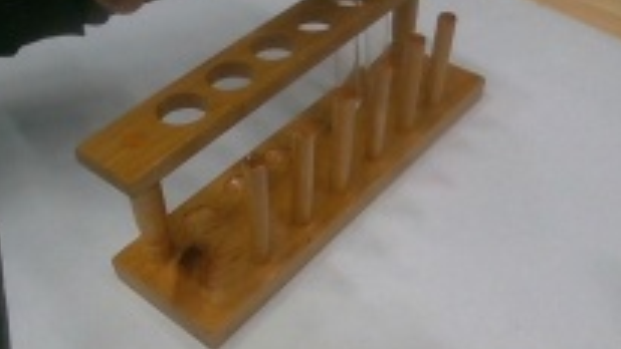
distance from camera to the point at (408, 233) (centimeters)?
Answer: Roughly 33.5 cm.
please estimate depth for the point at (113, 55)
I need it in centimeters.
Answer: The camera is 46.7 cm from the point at (113, 55).
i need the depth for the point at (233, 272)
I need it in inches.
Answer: I'd estimate 11.7 in.
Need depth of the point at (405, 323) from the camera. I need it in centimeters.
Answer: Approximately 29.4 cm.
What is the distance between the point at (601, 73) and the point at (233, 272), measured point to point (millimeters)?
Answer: approx 283 mm
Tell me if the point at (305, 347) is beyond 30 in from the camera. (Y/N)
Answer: N
